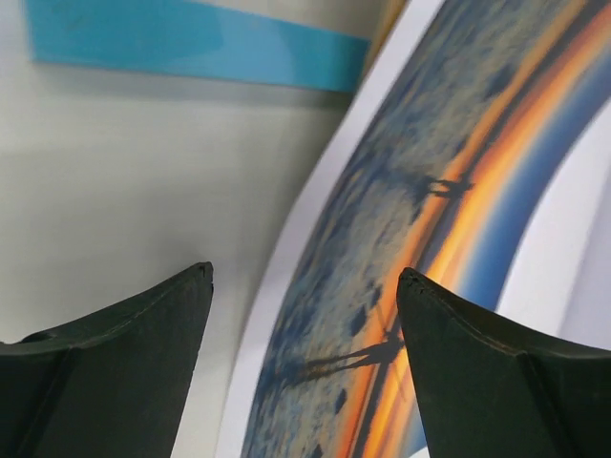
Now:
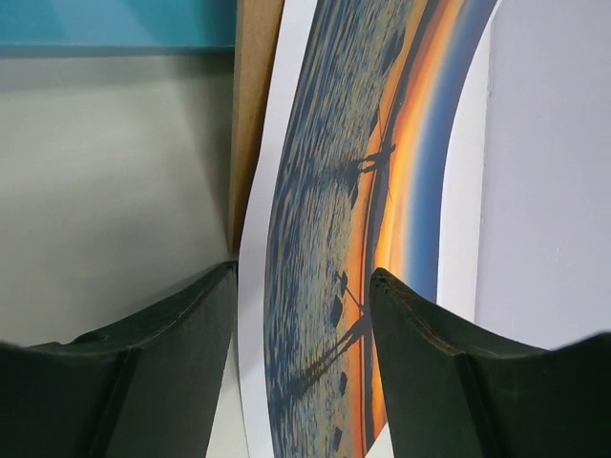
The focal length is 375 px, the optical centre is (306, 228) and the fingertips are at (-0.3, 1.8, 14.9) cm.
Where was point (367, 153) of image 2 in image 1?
[443, 176]
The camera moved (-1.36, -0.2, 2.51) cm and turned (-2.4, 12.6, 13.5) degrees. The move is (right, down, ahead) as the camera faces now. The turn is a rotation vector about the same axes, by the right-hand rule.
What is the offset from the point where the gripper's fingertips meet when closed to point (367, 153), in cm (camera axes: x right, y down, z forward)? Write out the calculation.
Same point in image 1: (443, 176)
Lens distortion: small
With the camera's turn undone = (443, 176) rotated by (2.4, -12.6, -13.5) degrees = (340, 143)
Shift in x = 340 - 367 = -27 px
Pixels from centre = 340 - 306 = 34 px
Depth = (focal length * move right - pixels from centre * move ahead) / shift = (375 * (-1.36) - 34 * 2.51) / (-27) = (-510 - 85.34) / (-27) = -595.34 / (-27) = 22.0 cm
Right of the camera = (x - centre x) * depth / focal length = (367 - 306) * 22.0 / 375 = 3.6 cm
Down from the camera = (y - centre y) * depth / focal length = (153 - 228) * 22.0 / 375 = -4.4 cm
From the fingertips = (right, down, depth) - fingertips = (3.6, -4.4, 22.0) - (-0.3, 1.8, 14.9) = (3.9, -6.2, 7.1) cm
Between the fingers? no
